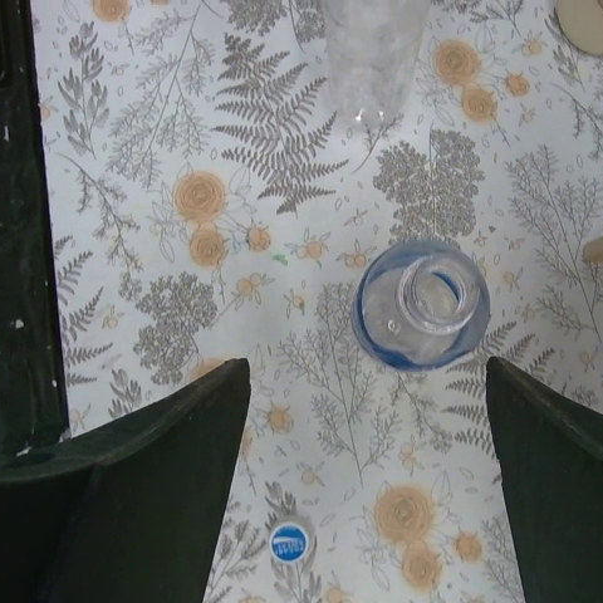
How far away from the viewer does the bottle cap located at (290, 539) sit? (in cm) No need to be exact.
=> around 35 cm
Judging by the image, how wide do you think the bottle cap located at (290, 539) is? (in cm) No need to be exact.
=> around 3 cm
